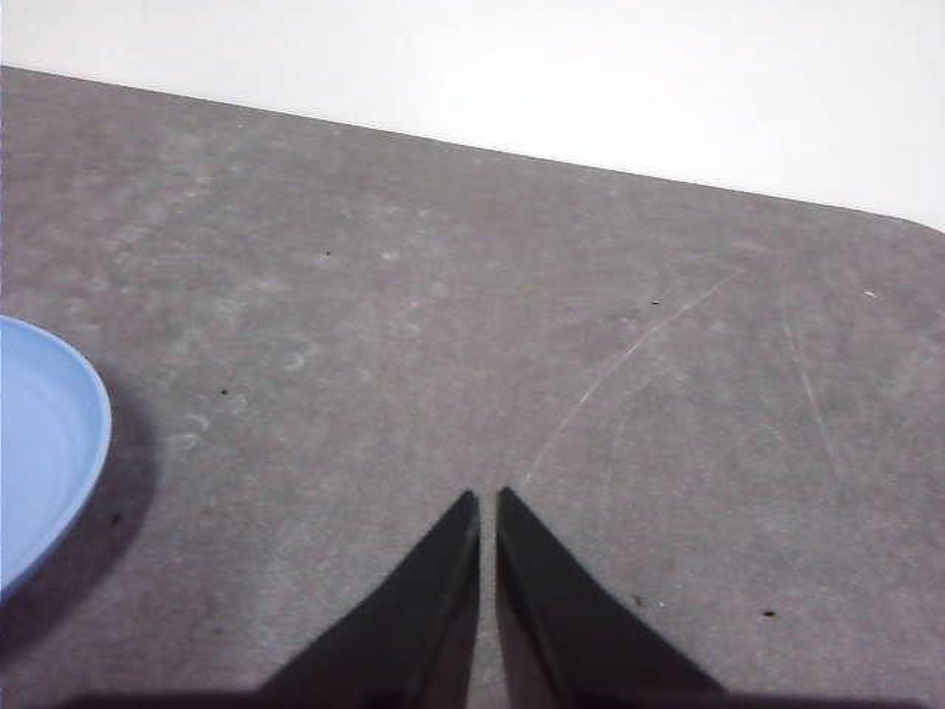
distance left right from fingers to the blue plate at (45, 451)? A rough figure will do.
Left by 171 mm
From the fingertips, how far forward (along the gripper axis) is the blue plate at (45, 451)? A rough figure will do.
124 mm
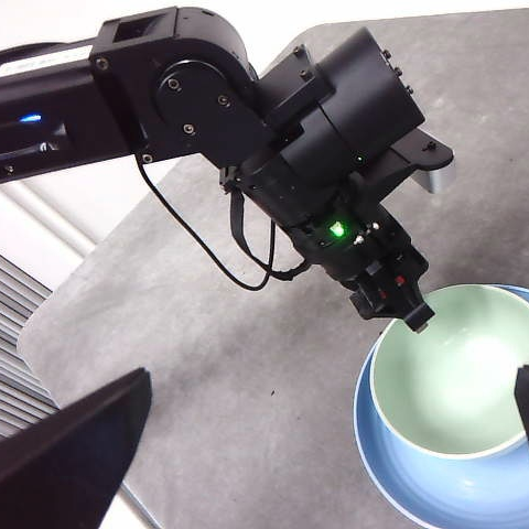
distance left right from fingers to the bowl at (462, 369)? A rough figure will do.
Right by 106 mm
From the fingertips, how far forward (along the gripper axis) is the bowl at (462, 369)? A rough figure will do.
244 mm
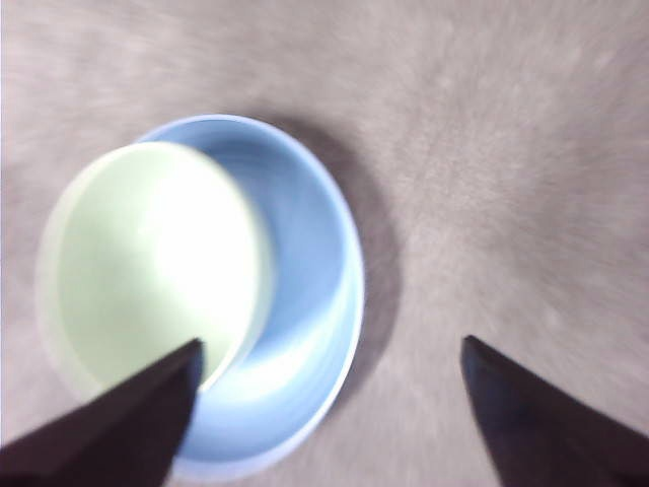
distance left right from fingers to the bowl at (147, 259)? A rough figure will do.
Left by 108 mm
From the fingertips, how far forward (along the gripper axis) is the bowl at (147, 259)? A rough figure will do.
139 mm
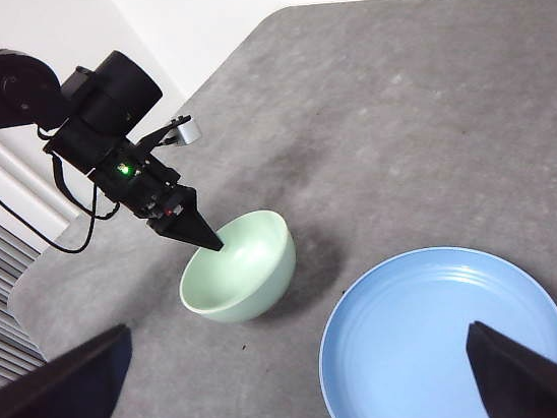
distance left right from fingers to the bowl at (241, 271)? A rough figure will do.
Left by 67 mm
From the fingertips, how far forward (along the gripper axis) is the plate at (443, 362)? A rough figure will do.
213 mm
